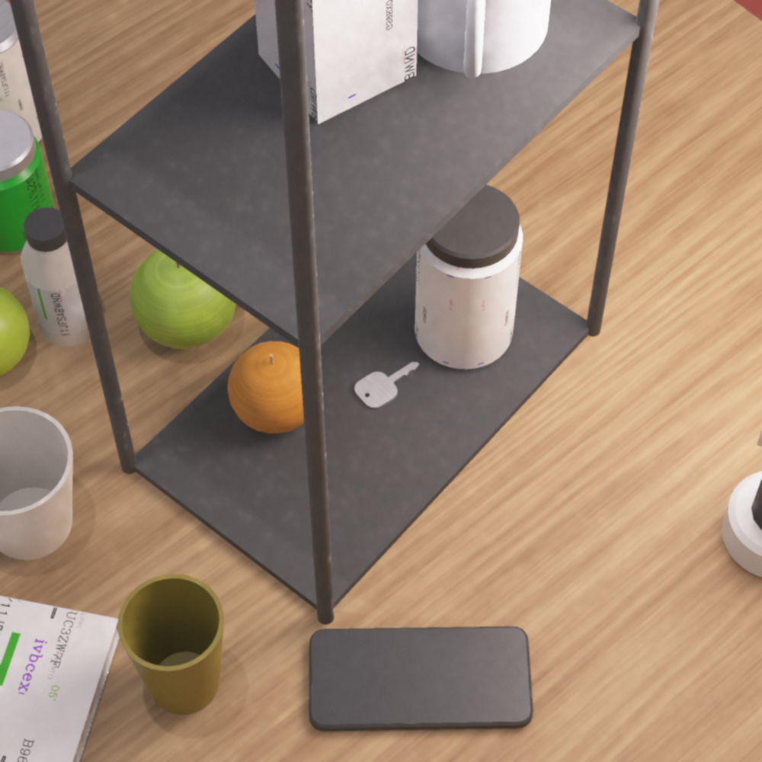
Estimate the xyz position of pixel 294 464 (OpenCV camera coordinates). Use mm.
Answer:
(-62, 60, 1279)

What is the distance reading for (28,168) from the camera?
133.2 centimetres

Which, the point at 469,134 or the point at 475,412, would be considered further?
the point at 475,412

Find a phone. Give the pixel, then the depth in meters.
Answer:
[420,678], 1.187 meters

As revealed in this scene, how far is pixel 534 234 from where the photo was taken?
140.3 centimetres

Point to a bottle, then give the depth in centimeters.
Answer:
(52,279), 127.5 centimeters

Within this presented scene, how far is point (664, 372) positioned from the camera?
4.367ft

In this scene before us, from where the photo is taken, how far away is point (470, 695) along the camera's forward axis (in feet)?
3.874

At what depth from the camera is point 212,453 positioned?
1.284 metres

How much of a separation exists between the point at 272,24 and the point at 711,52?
0.599m

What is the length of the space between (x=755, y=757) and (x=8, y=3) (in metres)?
0.780

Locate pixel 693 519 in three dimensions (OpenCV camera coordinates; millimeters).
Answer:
(220, 98, 1263)

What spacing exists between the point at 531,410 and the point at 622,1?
1.404 feet

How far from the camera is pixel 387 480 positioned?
4.171ft

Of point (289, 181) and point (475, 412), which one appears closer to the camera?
point (289, 181)

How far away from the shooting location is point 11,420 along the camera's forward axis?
47.96 inches

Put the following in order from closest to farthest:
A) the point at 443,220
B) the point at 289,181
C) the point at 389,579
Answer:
the point at 289,181, the point at 443,220, the point at 389,579

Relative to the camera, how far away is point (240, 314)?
136.1 centimetres

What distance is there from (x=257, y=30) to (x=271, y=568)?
383 millimetres
